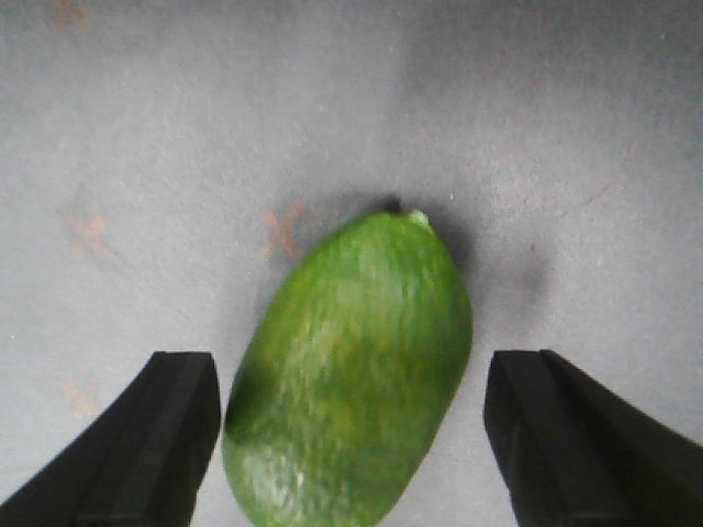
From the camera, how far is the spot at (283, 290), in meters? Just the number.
0.127
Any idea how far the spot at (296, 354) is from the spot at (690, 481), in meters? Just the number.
0.072
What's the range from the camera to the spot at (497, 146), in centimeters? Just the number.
14.6
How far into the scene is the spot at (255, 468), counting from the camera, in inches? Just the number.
4.6
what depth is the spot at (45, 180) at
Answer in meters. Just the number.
0.152
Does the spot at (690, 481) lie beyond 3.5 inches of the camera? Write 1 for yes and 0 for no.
0
